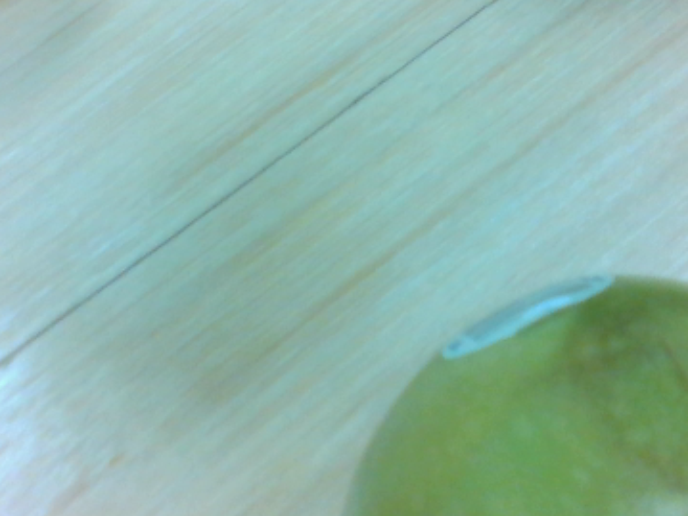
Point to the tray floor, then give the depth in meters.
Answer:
[273,171], 0.254 meters

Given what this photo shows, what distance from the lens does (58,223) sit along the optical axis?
0.246 metres

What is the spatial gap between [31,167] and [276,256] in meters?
0.056

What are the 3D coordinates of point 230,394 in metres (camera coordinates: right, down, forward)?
(-0.024, 0.029, 0.253)

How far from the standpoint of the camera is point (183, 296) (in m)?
0.251

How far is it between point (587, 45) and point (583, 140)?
0.022m

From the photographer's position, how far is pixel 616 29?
265 millimetres

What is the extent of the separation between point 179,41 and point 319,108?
1.34 inches

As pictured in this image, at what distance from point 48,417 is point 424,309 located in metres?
0.084

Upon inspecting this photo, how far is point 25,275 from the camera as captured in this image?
0.245m

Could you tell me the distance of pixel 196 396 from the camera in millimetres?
252

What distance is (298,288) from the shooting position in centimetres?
25.5

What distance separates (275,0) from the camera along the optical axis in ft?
0.831

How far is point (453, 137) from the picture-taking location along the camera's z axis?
259 mm

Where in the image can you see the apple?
(639, 476)

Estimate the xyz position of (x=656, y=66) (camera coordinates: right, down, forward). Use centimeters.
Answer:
(7.2, -4.4, 26.7)
